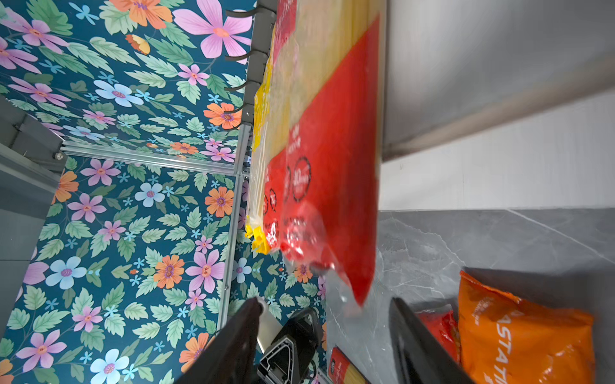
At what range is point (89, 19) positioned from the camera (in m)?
0.365

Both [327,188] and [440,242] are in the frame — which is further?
[440,242]

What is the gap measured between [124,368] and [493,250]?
103.6cm

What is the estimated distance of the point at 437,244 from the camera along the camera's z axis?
45.3 centimetres

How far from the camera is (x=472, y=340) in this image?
0.322m

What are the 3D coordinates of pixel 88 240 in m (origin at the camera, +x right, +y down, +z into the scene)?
(-0.769, 0.166, 0.721)

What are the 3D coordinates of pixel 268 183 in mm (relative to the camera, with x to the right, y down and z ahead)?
(-43, -3, 195)

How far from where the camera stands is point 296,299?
0.914 m

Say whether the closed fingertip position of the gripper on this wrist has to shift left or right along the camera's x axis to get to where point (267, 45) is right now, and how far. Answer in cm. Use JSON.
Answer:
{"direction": "left", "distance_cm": 8.7}

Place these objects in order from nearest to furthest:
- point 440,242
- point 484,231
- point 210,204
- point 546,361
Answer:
point 546,361, point 484,231, point 440,242, point 210,204

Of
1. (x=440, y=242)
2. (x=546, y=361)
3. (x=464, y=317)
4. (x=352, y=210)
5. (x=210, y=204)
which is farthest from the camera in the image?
(x=210, y=204)

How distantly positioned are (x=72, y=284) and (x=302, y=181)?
39.25 inches

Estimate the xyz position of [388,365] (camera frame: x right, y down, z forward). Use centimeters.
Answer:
(17.6, 41.2, 53.0)

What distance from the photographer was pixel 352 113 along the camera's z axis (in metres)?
0.087

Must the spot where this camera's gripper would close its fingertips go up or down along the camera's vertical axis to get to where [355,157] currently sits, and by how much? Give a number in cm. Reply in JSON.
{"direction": "up", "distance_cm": 6.1}

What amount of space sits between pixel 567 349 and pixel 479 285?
13.2 centimetres

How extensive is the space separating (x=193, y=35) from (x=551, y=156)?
578mm

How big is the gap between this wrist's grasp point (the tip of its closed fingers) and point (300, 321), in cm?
31.0

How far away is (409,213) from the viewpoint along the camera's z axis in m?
0.532

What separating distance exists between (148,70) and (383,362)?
85.0 cm

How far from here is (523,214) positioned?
0.327 meters

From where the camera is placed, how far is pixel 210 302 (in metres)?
0.804

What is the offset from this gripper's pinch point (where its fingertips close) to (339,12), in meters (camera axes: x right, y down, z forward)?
(0.009, -0.124, 0.001)

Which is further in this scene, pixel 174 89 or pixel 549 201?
pixel 174 89

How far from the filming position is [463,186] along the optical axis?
350mm

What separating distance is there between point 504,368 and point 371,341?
0.383 meters

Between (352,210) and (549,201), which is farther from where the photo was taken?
(549,201)
